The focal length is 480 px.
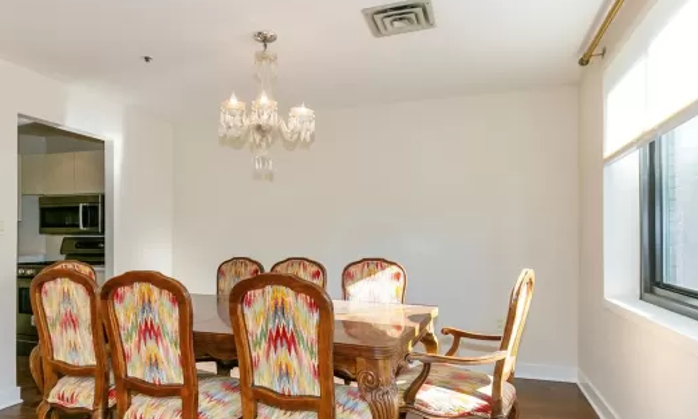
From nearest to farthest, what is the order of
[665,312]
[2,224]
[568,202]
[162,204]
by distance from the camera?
[665,312], [2,224], [568,202], [162,204]

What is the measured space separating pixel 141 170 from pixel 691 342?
14.6ft

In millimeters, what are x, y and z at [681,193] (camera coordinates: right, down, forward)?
(1723, -75, 2707)

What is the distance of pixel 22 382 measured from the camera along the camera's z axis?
3662 mm

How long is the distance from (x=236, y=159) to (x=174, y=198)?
2.78 ft

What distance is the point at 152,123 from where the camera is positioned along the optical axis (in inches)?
192

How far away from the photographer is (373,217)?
4618 mm

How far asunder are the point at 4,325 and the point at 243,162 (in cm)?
263

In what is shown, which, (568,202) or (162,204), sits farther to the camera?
(162,204)

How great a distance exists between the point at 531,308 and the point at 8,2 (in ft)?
14.1

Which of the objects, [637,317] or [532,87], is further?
[532,87]

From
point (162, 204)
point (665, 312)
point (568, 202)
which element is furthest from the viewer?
point (162, 204)

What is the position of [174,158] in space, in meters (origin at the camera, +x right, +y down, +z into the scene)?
(-1.92, -0.56, 5.16)

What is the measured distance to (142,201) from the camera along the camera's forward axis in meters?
4.68

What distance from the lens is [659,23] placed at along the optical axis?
2.45 metres

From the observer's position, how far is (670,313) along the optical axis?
2529mm

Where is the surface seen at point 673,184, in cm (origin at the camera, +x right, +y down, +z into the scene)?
(176, -13, 283)

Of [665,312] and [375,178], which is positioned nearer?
[665,312]

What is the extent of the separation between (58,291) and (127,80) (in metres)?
2.24

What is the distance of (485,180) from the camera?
14.4 ft

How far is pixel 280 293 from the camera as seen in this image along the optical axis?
5.77 feet

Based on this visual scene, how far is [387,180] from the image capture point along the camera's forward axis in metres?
4.60

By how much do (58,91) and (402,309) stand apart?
126 inches
